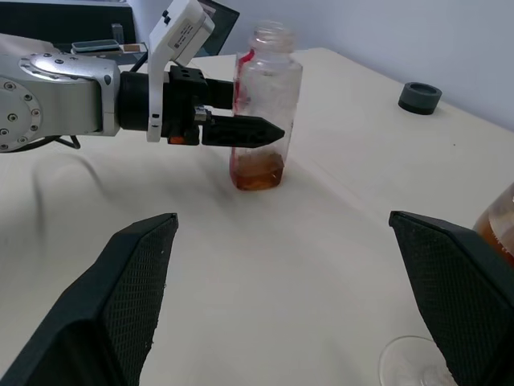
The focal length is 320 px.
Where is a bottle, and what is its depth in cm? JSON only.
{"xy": [268, 74], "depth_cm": 27.2}
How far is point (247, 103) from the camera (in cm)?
28.8
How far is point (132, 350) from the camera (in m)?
0.067
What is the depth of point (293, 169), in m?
0.379
